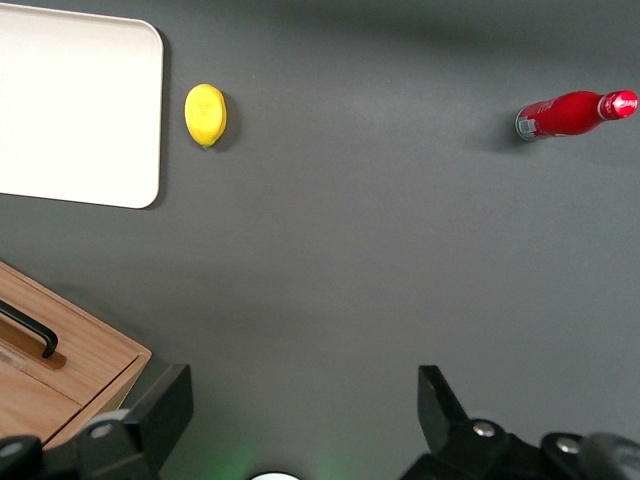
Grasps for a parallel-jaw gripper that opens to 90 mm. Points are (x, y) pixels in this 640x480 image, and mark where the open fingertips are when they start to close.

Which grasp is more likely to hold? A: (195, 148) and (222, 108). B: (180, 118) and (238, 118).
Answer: B

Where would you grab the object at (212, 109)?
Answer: [[180, 115], [239, 118]]

